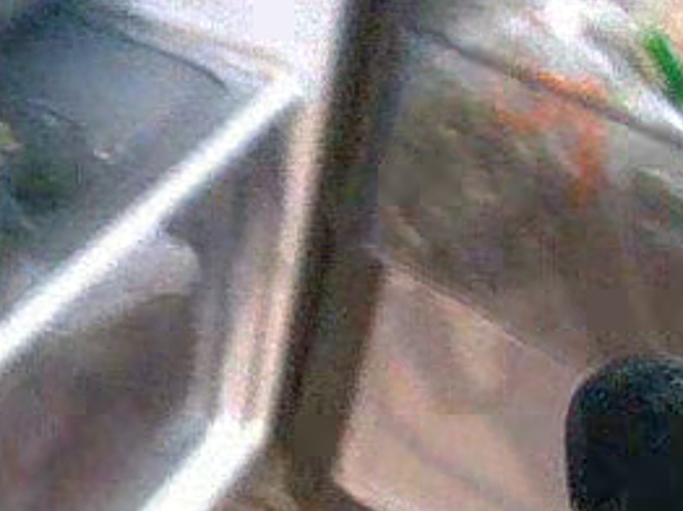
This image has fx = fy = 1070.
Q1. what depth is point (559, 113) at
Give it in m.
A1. 0.33 metres

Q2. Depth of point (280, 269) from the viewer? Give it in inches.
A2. 22 inches

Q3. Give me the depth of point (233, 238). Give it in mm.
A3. 508 millimetres

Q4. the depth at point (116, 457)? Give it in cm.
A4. 55 centimetres

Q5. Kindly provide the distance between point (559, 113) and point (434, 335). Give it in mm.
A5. 244 millimetres

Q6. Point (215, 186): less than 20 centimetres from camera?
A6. nope

